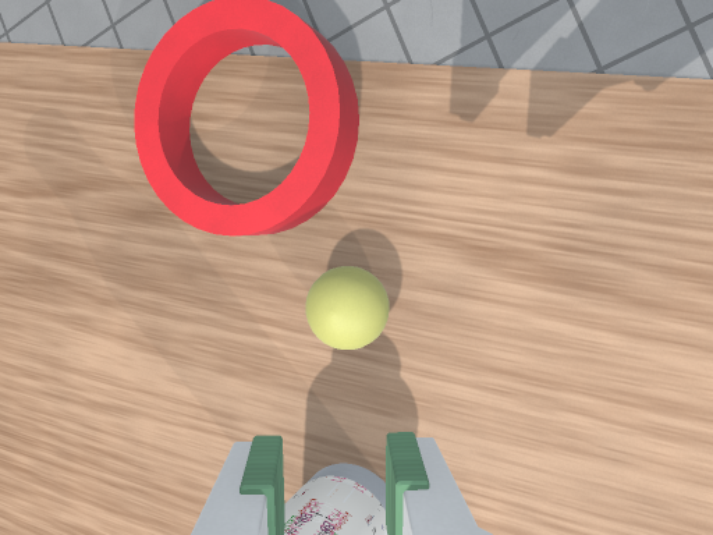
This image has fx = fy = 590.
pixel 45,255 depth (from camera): 0.331 m
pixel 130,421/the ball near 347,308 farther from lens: pixel 130,421
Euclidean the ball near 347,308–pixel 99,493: 0.202 m
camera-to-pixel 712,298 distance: 0.222 m
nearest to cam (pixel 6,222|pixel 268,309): pixel 268,309
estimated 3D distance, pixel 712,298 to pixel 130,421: 0.283 m
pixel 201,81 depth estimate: 0.288 m
